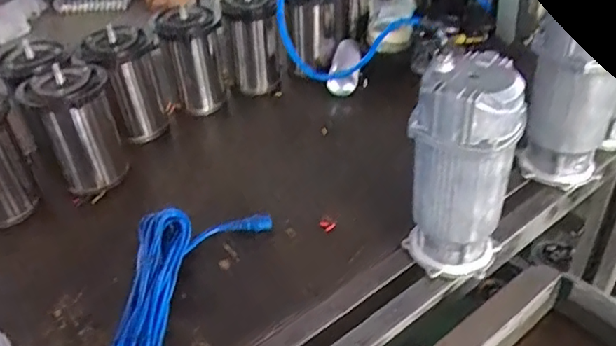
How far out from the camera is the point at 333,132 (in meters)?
1.160

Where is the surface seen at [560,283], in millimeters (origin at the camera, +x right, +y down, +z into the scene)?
(381, 166, 835)

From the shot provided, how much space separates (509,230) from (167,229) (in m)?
0.533

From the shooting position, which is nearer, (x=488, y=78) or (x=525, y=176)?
(x=488, y=78)

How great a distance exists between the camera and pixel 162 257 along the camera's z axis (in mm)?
819

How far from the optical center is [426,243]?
2.717ft

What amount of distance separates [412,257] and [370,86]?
0.550 meters

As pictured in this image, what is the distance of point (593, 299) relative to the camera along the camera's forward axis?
796 mm

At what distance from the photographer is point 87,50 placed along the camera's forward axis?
1.136m

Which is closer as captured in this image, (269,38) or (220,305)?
(220,305)

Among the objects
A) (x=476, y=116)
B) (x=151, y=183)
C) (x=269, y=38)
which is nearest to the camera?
(x=476, y=116)

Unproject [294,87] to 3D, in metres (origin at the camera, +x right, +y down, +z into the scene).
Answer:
(-0.032, -0.208, 1.349)

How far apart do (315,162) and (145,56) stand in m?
0.387

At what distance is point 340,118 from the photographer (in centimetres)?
120.3

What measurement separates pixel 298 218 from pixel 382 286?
197 mm

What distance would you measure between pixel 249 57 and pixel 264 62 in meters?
0.044

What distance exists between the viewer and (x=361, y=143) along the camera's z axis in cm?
111.9

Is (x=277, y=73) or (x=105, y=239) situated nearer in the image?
(x=105, y=239)

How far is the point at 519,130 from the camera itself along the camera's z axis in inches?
26.98

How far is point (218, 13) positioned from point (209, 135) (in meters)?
0.261

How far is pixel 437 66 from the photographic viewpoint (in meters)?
0.689

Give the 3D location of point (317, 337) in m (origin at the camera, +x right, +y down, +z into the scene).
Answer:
(0.012, 0.220, 0.742)

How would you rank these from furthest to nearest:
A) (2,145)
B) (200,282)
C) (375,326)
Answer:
(2,145) > (200,282) > (375,326)
